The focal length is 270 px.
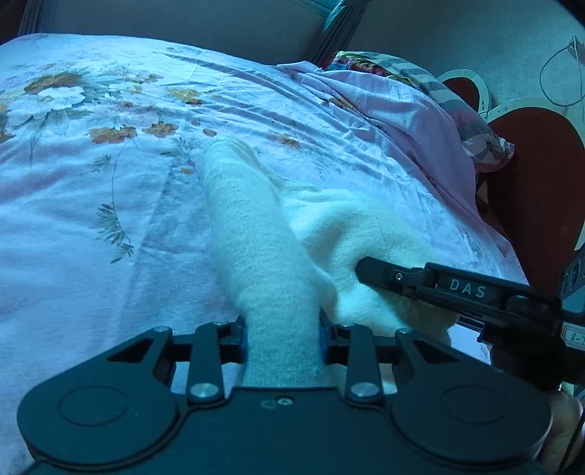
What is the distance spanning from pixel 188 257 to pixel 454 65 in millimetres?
1679

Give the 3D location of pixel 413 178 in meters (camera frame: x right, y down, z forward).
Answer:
(0.332, -0.179, 0.636)

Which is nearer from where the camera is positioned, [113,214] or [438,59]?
[113,214]

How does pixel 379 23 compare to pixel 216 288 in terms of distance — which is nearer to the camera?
pixel 216 288

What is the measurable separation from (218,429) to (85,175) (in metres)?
0.26

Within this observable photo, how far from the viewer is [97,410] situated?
4.5cm

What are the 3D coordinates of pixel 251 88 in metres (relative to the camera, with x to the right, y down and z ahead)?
(-0.080, -0.378, 0.563)

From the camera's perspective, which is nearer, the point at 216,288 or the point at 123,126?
the point at 216,288

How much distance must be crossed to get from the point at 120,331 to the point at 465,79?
1.55m

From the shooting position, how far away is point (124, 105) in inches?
11.89

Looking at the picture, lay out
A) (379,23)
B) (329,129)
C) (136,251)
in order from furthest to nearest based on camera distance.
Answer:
(379,23) > (329,129) > (136,251)

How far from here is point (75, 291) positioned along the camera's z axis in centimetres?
14.0

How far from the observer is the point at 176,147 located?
0.29m

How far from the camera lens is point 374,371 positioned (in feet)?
0.22

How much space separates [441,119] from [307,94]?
412mm

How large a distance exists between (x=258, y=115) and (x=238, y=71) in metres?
0.28

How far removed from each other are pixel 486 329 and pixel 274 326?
0.13m

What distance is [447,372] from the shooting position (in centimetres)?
6.1

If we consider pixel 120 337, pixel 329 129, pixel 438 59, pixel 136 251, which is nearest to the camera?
pixel 120 337

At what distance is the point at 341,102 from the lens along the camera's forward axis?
2.372ft

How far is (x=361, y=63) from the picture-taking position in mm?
793

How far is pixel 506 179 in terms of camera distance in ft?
2.64

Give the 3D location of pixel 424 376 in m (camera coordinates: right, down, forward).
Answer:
(0.038, 0.035, 0.061)
